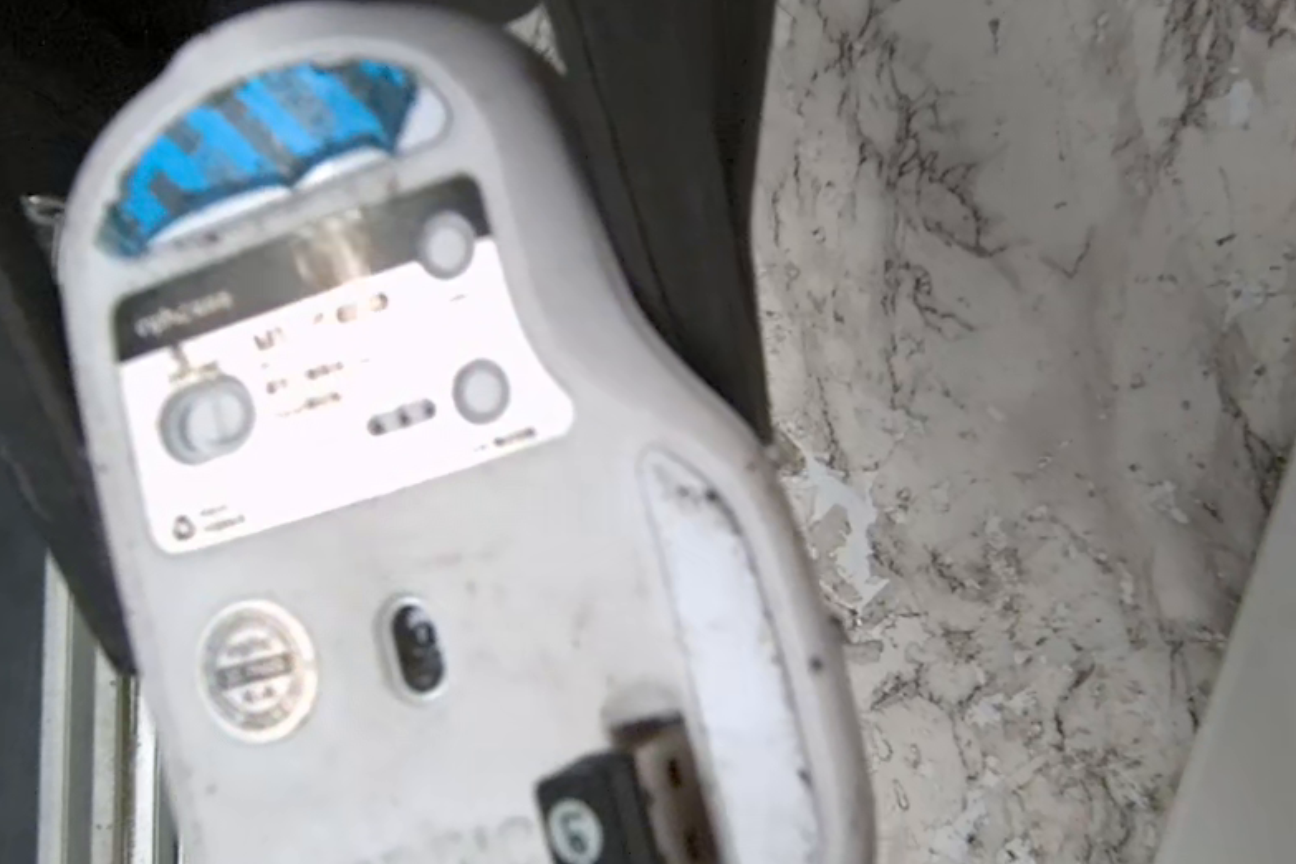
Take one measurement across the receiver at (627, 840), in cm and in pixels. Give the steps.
Actual span ≈ 1.4 cm
Edge pixels: (552, 861), (709, 819)
Span in the image = sqrt((709 - 552)^2 + (861 - 819)^2) = 163 px
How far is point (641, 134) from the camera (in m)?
0.10
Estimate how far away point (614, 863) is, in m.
0.08
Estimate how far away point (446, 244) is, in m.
0.10
